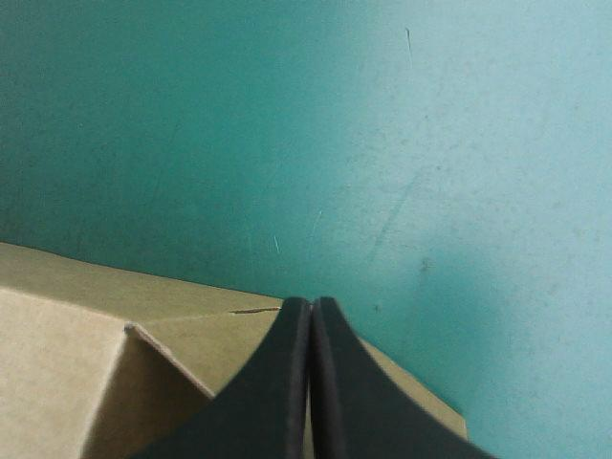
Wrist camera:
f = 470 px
At what distance from the camera does the spot at (45, 47) appear, in cm?
39.2
At what distance from the camera does the spot at (515, 385) appear, in cm?
26.4
At what distance from the camera does the spot at (586, 29) appear, in cm?
27.2
At what distance from the camera does the spot at (509, 152) appear, in cm?
27.8
